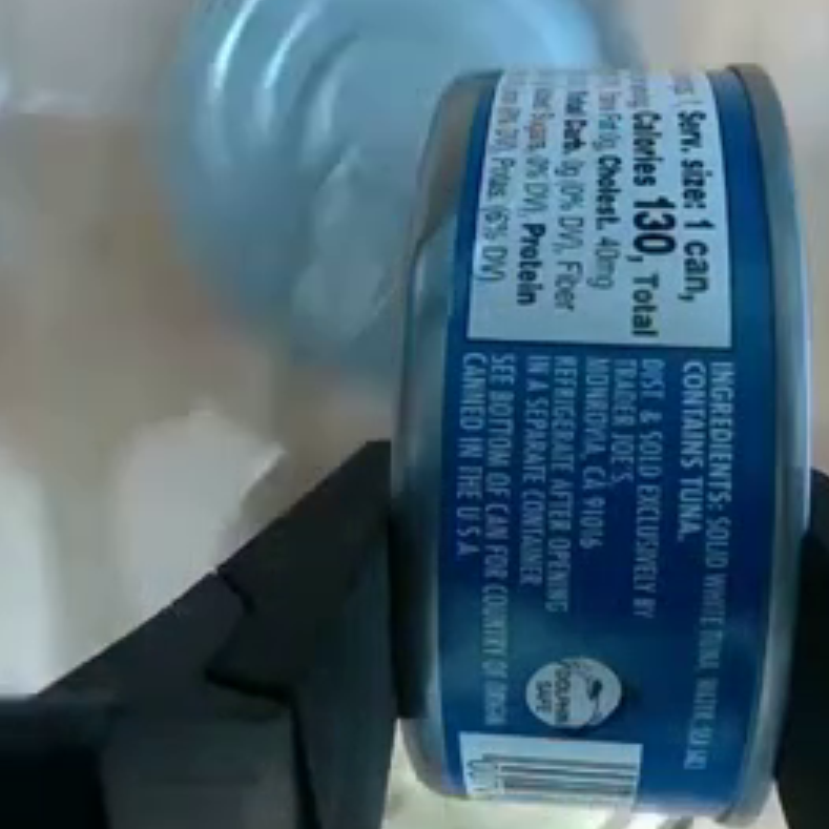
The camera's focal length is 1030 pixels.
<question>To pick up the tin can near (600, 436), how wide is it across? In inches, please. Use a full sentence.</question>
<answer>The tin can near (600, 436) is roughly 1.3 inches across.</answer>
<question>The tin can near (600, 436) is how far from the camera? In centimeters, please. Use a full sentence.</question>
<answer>Measured from the camera, the tin can near (600, 436) is 8.0 centimeters away.</answer>
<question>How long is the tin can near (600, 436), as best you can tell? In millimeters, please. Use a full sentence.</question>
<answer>Physically, the tin can near (600, 436) is about 68 millimeters in length.</answer>
